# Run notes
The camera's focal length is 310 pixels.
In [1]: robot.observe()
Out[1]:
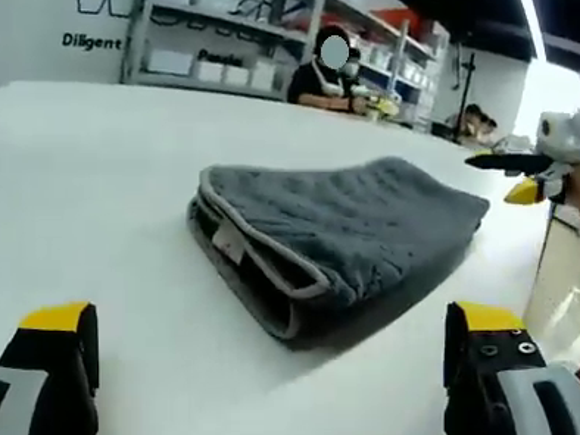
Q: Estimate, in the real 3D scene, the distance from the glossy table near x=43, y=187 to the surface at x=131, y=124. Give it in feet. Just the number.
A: 1.0
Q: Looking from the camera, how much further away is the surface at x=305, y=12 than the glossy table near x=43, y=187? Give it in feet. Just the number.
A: 8.1
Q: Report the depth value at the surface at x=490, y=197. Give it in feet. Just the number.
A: 2.1
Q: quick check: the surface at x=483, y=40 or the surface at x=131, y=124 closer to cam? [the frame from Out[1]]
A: surface at x=131, y=124
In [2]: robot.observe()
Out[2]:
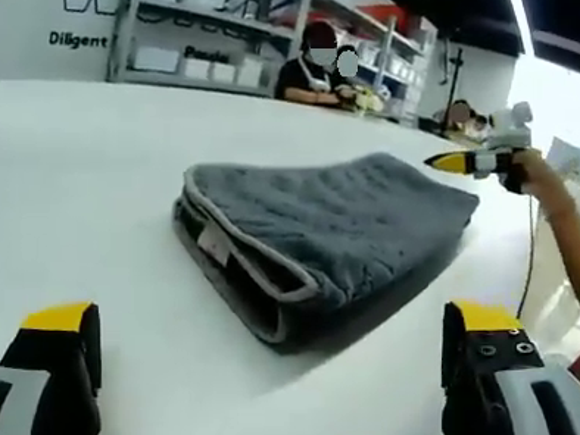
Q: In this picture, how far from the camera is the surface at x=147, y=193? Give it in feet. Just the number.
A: 0.9
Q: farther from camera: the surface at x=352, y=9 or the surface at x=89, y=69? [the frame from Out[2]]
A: surface at x=352, y=9
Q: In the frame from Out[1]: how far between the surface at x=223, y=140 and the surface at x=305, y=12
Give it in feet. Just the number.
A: 9.6
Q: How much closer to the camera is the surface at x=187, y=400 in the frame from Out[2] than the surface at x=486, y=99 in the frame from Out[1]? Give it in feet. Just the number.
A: 15.6
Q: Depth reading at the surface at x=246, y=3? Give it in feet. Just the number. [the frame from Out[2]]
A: 8.5
